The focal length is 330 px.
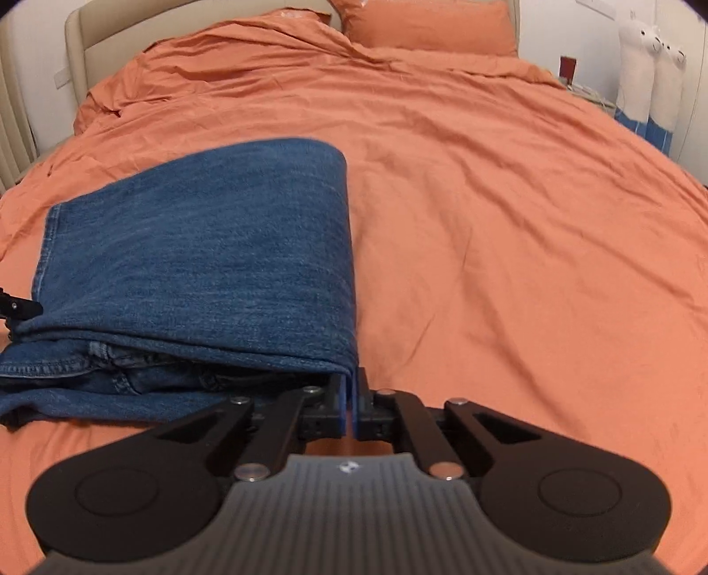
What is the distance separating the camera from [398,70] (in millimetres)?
625

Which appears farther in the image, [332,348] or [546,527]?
[332,348]

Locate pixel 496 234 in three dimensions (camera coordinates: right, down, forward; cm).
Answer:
(11.5, -5.1, 24.1)

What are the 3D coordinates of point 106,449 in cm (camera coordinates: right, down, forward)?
(-5.5, 3.4, 5.2)

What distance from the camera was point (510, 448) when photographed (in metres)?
0.061

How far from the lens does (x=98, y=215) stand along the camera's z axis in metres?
0.232

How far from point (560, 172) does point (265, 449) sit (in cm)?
41.0

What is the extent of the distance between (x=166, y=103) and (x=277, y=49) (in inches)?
13.70

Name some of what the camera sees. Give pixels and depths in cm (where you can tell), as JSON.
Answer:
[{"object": "orange pillow", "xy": [427, 26], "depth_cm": 77.6}, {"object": "beige headboard", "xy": [110, 40]}]

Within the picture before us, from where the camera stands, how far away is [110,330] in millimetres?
129

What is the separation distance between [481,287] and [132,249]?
0.234 meters

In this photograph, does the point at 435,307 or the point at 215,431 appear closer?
the point at 215,431

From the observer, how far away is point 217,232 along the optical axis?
0.183 m

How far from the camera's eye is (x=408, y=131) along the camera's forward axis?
0.378 m

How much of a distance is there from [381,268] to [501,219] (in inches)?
4.83

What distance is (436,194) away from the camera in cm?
27.8

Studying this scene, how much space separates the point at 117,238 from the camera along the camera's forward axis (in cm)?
19.0

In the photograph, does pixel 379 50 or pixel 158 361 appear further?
pixel 379 50
